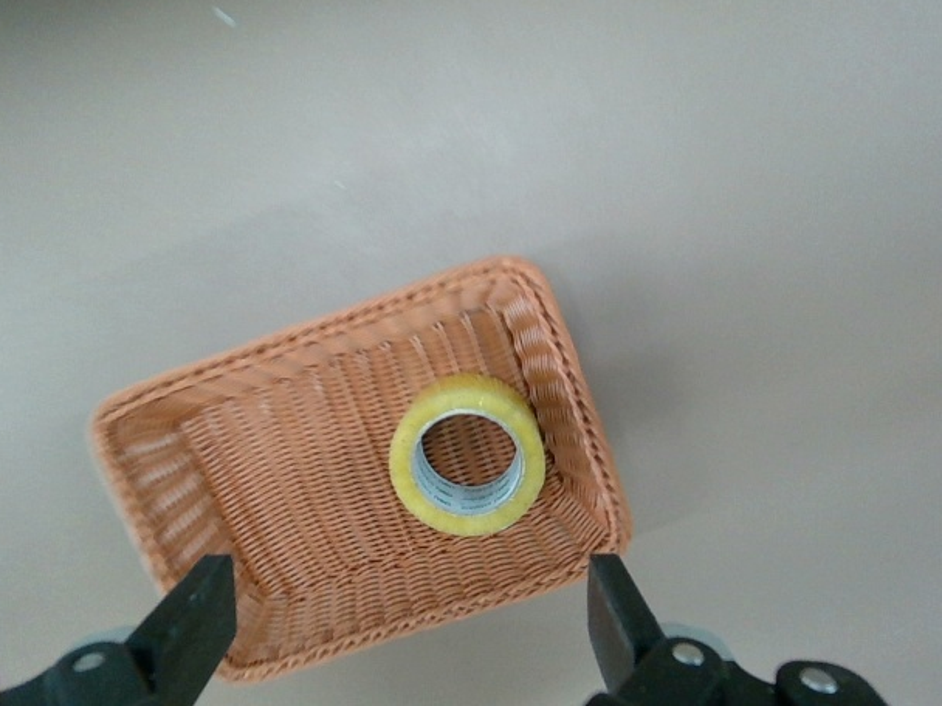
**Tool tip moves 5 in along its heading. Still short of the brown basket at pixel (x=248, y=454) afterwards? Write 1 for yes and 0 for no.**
1

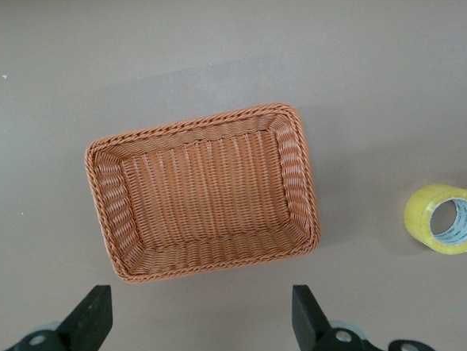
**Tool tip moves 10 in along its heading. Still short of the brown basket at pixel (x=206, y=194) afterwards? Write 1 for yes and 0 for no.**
1

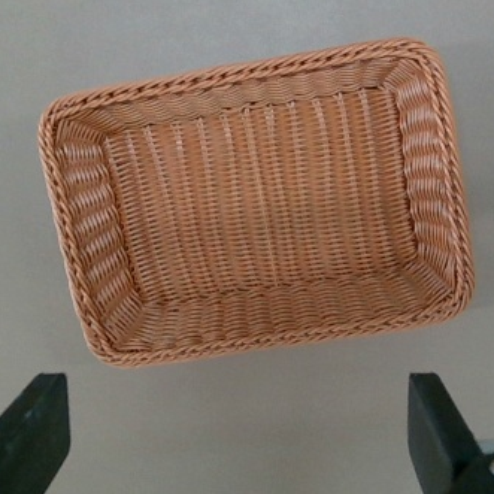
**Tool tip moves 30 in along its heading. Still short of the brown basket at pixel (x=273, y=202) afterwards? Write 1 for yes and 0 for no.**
0

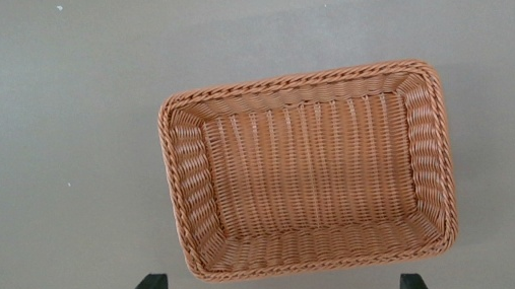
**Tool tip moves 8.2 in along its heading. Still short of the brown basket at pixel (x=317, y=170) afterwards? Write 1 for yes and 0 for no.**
1

